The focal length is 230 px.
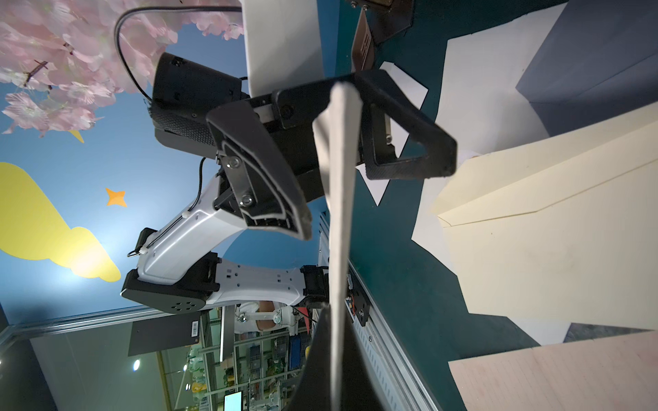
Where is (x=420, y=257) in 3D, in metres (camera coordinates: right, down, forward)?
(0.136, 0.090, 0.344)

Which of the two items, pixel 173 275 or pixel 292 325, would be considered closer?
pixel 173 275

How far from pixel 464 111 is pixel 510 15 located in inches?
3.38

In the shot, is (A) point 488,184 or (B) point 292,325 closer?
(A) point 488,184

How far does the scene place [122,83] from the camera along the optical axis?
0.233 meters

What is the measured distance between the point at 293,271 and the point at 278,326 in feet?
3.661

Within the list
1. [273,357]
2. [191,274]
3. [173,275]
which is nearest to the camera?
[273,357]

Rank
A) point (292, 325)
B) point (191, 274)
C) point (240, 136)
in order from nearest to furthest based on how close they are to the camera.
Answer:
point (240, 136)
point (191, 274)
point (292, 325)

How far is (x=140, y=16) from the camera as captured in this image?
19.7cm

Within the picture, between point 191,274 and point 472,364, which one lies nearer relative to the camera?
point 472,364

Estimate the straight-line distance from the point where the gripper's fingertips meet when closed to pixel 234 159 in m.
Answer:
0.090

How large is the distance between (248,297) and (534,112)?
1.705 ft

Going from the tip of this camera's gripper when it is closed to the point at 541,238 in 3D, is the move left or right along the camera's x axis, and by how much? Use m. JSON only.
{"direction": "right", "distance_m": 0.181}

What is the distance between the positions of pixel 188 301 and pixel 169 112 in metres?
0.351

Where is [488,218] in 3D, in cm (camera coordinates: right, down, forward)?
(16.6, 2.6, 24.1)

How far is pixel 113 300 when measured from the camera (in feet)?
2.513

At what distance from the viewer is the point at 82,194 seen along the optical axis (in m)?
0.648

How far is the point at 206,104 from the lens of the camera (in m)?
0.198

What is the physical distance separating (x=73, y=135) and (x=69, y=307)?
0.524 metres

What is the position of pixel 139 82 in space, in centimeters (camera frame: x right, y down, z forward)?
(-20.0, -10.7, 24.3)

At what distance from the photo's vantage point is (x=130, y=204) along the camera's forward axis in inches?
27.09

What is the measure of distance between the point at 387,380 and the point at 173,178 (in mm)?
801

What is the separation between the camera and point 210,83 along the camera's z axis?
193 mm

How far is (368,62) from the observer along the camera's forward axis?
0.457m

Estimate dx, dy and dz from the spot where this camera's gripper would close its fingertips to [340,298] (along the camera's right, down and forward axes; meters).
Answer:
(0.003, -0.020, -0.024)

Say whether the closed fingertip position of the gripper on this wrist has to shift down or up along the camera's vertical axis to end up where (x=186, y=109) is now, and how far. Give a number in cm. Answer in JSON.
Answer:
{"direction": "up", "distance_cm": 11.6}

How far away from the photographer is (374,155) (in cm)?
15.7
